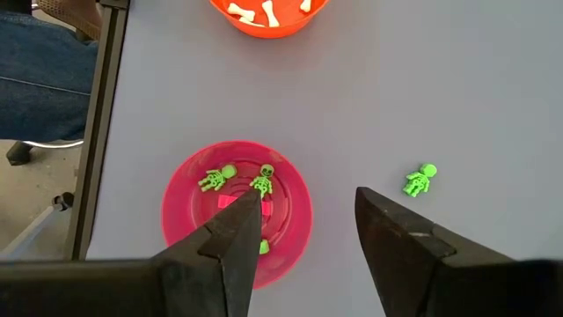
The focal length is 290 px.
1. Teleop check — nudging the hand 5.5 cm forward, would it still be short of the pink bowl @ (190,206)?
Yes.
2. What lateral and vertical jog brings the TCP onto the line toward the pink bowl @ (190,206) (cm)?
9.1 left, 7.6 down
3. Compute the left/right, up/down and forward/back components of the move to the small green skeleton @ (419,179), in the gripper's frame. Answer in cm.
11.7 right, 5.5 down, 14.2 forward
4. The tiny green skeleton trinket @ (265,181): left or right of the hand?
left
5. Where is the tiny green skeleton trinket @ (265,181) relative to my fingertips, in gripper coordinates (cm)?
2.4 left, 5.3 down, 13.3 forward
